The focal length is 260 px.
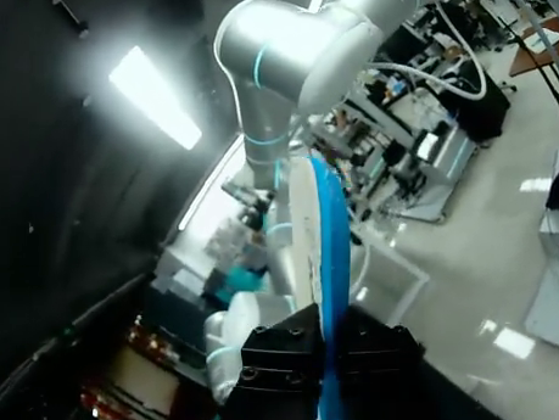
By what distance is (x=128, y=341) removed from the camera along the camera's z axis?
133.57 inches

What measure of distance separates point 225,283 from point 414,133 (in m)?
1.939

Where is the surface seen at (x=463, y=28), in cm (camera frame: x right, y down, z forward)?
(245.9, -270.0, 229.0)

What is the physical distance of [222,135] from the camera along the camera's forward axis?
17.408ft

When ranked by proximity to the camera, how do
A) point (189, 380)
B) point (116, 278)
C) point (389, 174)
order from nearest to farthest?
point (389, 174)
point (189, 380)
point (116, 278)

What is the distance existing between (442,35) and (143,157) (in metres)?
5.256

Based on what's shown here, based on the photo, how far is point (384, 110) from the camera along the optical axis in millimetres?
1909

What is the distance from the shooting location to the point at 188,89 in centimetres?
336.3

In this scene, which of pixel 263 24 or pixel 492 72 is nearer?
pixel 263 24

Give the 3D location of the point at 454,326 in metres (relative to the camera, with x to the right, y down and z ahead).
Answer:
(0.859, 0.604, 0.981)

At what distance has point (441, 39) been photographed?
9.849 feet

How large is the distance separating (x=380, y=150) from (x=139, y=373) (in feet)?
16.030

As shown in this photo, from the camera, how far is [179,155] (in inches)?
187.17

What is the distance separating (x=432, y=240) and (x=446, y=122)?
950 millimetres

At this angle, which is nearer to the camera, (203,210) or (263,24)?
(263,24)

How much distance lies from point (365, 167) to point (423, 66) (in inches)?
64.53

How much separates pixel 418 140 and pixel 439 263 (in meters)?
0.893

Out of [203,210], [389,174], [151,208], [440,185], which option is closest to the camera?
[440,185]

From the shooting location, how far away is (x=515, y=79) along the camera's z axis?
138.6cm

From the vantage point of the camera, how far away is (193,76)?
10.522ft

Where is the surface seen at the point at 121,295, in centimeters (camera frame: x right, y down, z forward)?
(-328.5, 164.2, 428.7)

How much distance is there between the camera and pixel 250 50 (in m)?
0.255

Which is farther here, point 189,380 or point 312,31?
point 189,380
